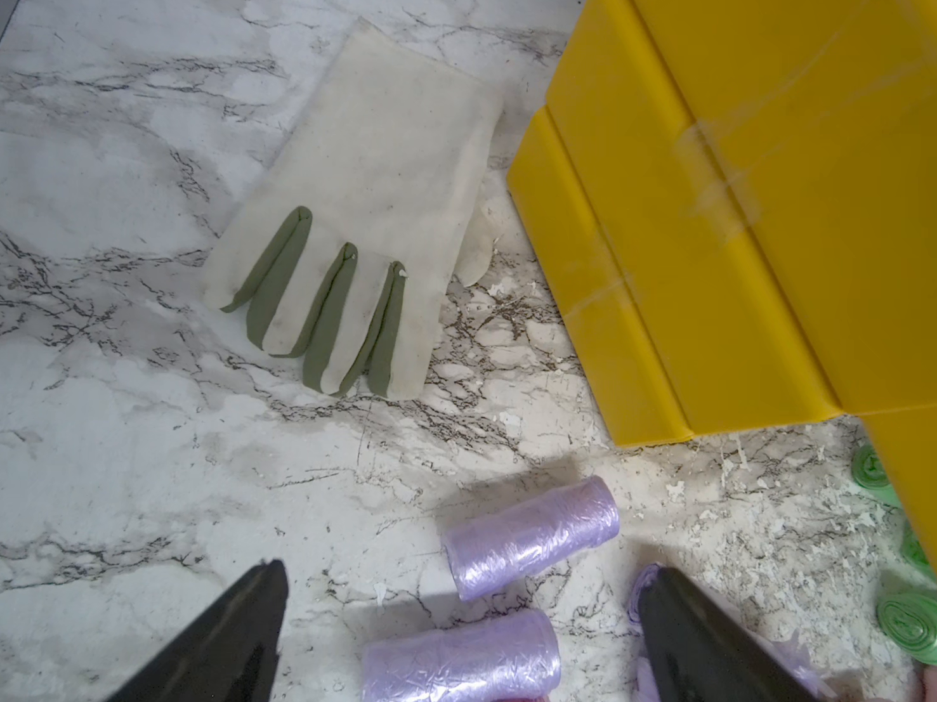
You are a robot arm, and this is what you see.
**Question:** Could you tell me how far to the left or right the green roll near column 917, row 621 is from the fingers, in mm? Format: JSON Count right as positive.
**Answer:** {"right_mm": 295}

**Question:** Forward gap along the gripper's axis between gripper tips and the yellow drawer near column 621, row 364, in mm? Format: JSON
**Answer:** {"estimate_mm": 157}

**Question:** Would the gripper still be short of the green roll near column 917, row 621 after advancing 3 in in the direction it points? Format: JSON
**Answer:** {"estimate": true}

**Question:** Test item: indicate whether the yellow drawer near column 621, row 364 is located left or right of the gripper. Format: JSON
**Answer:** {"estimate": "right"}

